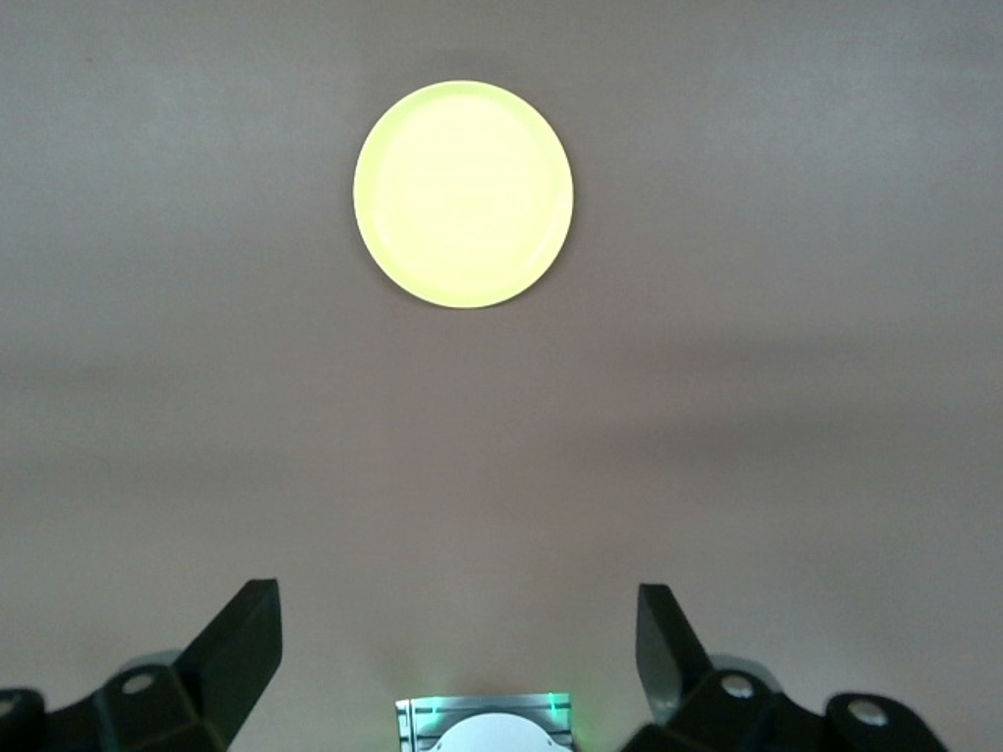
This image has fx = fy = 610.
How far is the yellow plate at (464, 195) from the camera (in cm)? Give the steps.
Physical span ≈ 18.6 cm
Edges: (463, 82), (463, 307)
Span in pixels = 307 − 82 = 225 px
Depth = focal length × physical span / span in pixels = 610 × 18.6 / 225 = 50.4 cm
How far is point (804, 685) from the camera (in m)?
0.68
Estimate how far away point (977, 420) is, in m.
0.60
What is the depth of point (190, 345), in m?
0.56
